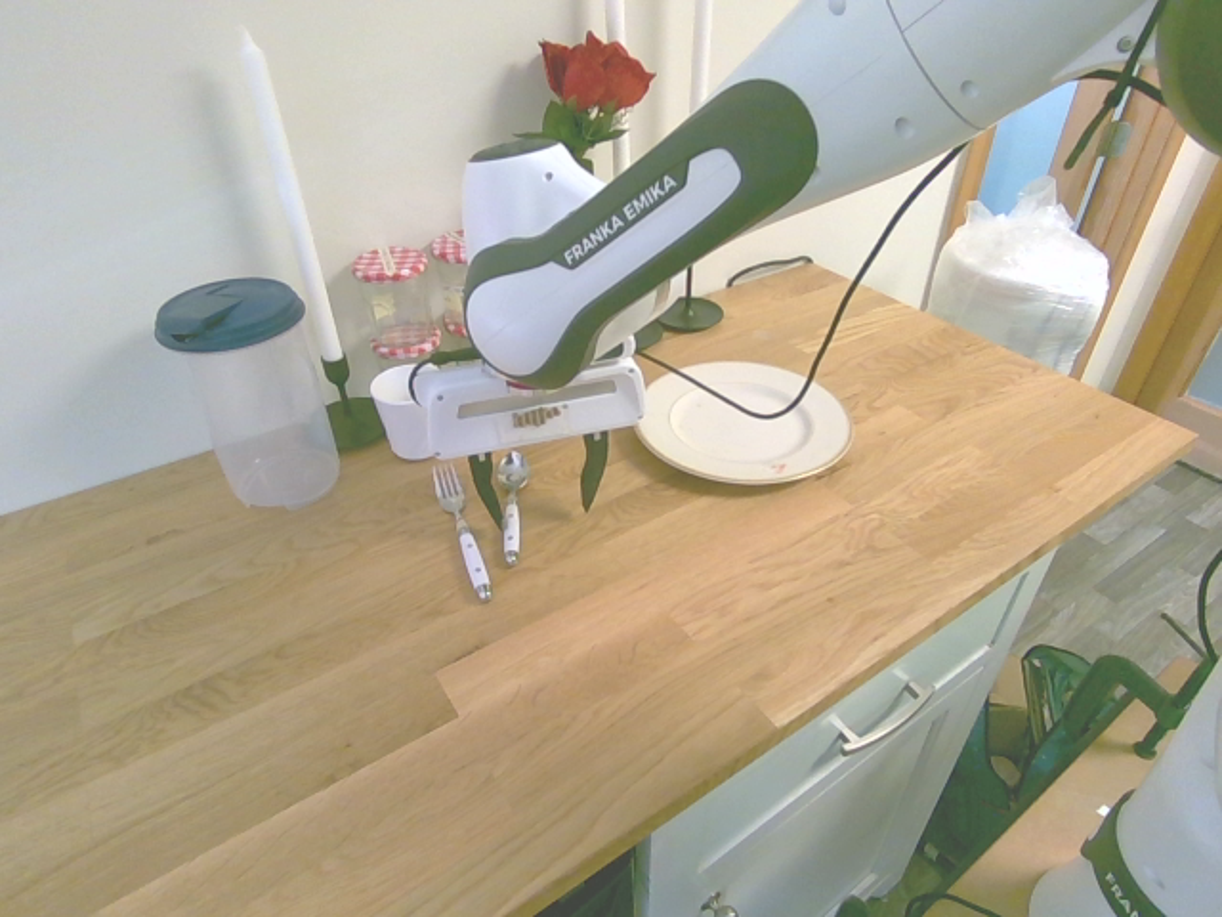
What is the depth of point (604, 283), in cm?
42.7
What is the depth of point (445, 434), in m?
0.651
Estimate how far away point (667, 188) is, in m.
0.385
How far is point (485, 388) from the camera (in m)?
0.637
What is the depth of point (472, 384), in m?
0.632
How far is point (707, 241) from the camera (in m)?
0.392
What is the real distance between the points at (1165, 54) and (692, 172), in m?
0.202
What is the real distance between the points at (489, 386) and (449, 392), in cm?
3.4
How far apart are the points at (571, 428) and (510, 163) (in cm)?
24.0
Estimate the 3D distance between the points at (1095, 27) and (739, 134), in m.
0.149
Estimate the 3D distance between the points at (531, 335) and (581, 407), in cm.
21.8
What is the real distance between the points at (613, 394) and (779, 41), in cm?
35.3
